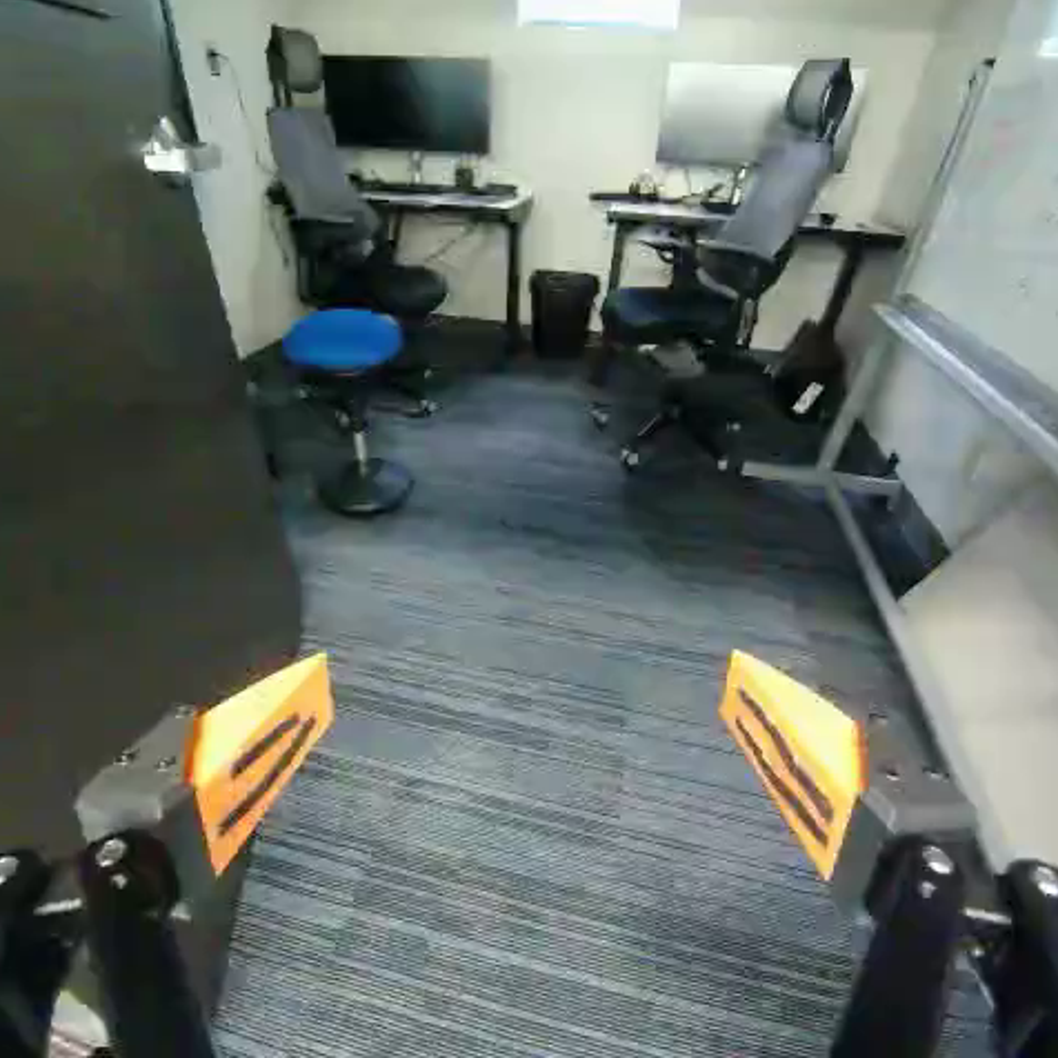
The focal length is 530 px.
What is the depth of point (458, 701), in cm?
121.3
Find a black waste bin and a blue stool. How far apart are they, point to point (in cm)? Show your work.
Black waste bin: pixel (563, 296), depth ≈ 286.2 cm
Blue stool: pixel (334, 347), depth ≈ 141.6 cm
Offset across the image ≈ 111.0 cm
Depth offset = 286.2 - 141.6 = 144.6 cm
Total distance = sqrt(offset across the image^2 + depth offset^2) = sqrt(111.0^2 + 144.6^2) = 182.3 cm
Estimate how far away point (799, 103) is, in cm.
161.5
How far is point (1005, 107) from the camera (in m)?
1.14
